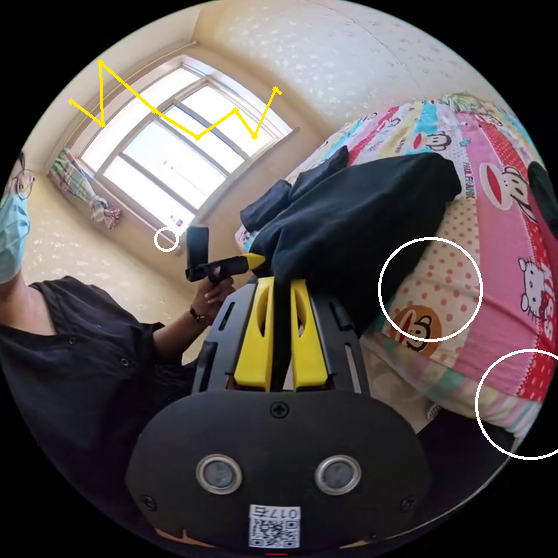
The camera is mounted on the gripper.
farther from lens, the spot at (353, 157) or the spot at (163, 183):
the spot at (163, 183)
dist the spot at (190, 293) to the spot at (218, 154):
153cm
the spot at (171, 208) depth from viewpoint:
134cm
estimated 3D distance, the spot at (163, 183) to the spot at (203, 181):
43cm
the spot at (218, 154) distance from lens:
135cm
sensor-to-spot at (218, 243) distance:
151cm
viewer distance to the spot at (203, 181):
139cm
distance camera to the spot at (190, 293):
155cm
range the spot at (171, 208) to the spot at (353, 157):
166cm
